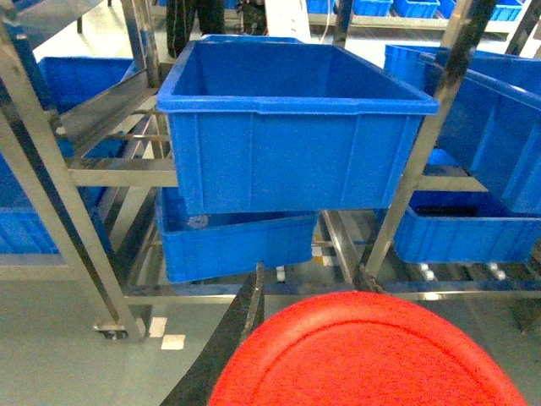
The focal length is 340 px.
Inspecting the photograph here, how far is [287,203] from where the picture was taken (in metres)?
0.521

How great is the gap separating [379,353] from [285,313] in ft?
0.070

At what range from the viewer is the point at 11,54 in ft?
1.593

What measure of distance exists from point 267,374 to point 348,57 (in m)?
0.753

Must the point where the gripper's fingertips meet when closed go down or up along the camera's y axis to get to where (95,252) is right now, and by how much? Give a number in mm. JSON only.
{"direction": "down", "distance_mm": 73}

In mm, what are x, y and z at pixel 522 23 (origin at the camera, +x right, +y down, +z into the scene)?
(839, -656, 1190)

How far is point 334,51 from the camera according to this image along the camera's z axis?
31.97 inches

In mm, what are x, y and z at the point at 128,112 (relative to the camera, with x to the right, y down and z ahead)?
(-434, -280, 965)

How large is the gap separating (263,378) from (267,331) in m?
0.013

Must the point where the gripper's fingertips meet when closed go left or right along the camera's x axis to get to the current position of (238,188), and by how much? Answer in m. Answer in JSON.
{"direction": "left", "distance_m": 0.070}

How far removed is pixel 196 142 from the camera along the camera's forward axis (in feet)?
1.440

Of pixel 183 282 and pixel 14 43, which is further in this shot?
pixel 183 282

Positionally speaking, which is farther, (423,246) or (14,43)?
(423,246)

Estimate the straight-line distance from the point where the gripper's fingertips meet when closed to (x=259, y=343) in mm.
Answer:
31

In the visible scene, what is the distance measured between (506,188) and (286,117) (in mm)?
387

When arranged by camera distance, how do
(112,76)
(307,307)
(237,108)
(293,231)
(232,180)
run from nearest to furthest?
(307,307) → (237,108) → (232,180) → (293,231) → (112,76)

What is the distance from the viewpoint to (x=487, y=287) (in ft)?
3.299

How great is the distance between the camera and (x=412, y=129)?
1.552ft

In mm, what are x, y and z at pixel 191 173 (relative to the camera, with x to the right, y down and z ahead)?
(-123, -51, 466)

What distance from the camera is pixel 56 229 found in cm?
72.5

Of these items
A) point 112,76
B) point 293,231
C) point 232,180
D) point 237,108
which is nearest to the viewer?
point 237,108

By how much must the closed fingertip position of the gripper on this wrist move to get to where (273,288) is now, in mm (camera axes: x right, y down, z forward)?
(-31, 197, 876)

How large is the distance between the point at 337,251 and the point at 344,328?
1271 mm

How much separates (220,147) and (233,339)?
401 mm

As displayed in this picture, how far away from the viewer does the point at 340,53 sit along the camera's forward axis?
0.772 m

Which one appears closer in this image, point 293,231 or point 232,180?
point 232,180

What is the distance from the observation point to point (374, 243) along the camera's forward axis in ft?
2.701
